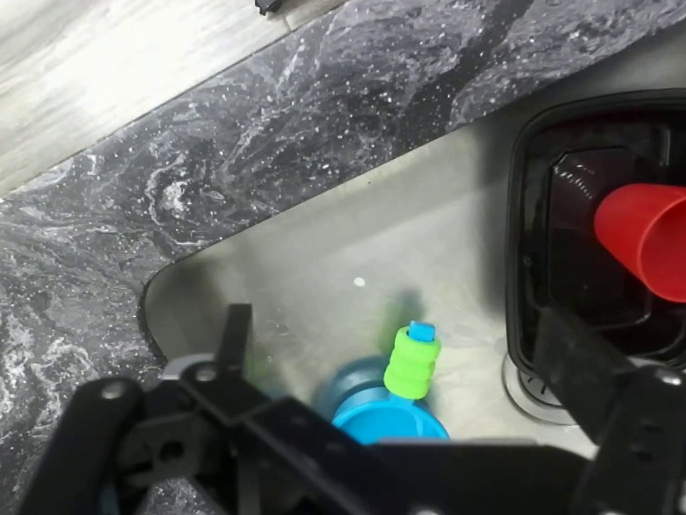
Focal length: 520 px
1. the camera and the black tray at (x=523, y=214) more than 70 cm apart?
no
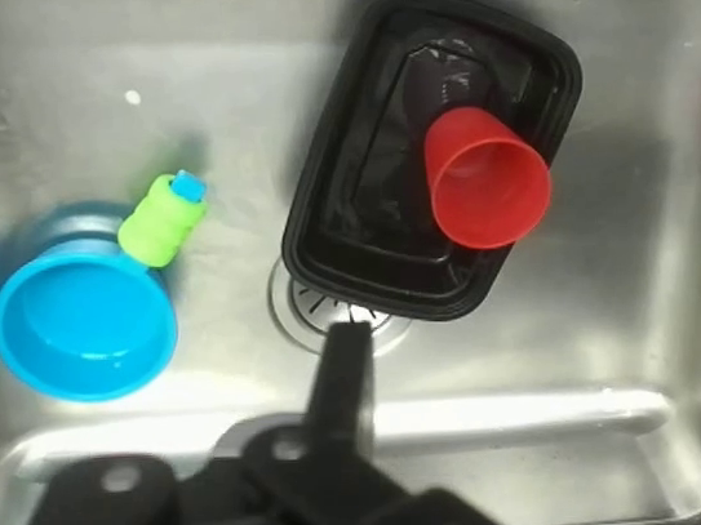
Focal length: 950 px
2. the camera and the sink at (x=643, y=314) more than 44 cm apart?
yes
